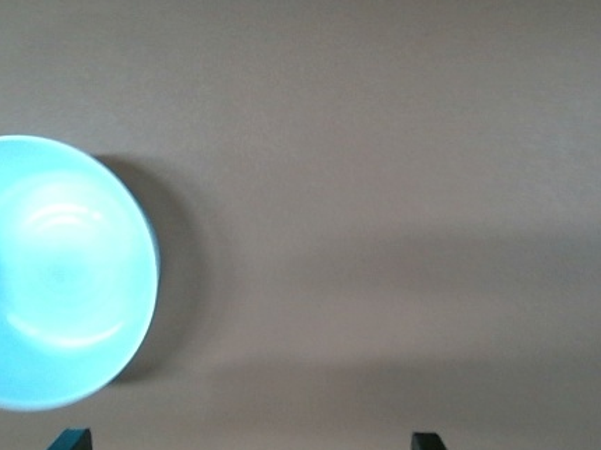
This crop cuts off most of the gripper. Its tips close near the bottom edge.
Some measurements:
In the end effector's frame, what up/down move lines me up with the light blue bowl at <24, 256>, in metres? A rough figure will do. up by 0.04 m
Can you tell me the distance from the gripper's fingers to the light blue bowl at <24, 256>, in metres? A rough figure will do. 0.18 m
